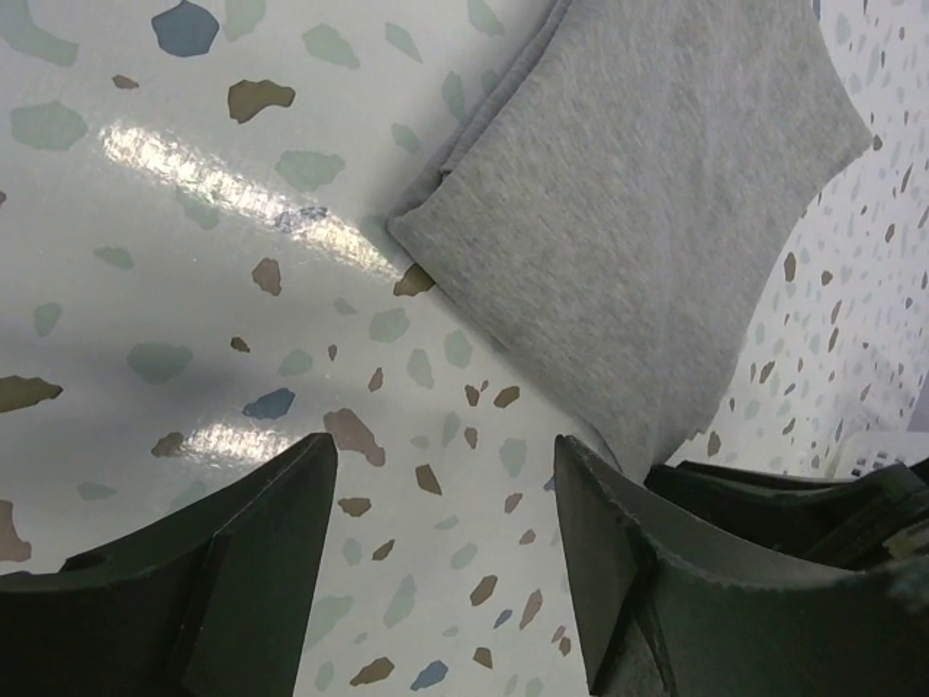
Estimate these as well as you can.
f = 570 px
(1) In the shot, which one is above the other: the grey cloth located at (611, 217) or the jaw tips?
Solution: the grey cloth located at (611, 217)
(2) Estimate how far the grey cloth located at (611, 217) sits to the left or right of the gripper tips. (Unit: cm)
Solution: right: 6.1 centimetres
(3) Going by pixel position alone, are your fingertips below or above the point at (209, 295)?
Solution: below
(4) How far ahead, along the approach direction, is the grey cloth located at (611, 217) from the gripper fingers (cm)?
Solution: 10.0 centimetres
